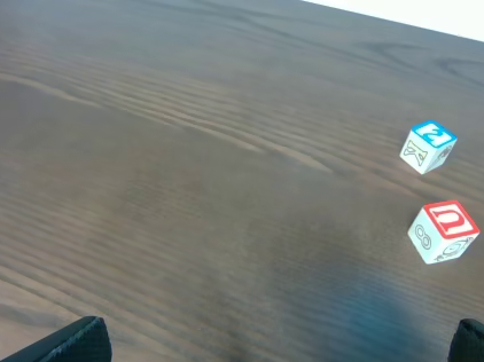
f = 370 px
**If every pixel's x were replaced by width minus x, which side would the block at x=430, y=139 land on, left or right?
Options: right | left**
left

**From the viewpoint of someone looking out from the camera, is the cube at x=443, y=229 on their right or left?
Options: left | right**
right

